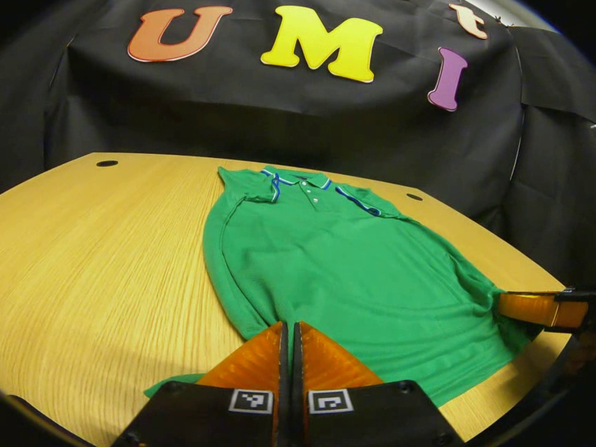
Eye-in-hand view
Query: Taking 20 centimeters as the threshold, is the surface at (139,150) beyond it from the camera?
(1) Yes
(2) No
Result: 1
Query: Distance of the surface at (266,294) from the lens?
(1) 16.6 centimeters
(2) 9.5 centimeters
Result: 1
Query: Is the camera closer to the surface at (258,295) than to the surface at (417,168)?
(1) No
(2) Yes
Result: 2
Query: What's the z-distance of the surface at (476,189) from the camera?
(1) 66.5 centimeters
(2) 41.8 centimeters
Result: 1
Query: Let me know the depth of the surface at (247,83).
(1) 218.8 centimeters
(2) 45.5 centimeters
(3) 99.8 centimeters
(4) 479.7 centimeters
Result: 2
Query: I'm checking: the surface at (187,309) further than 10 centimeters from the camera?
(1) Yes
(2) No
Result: 1
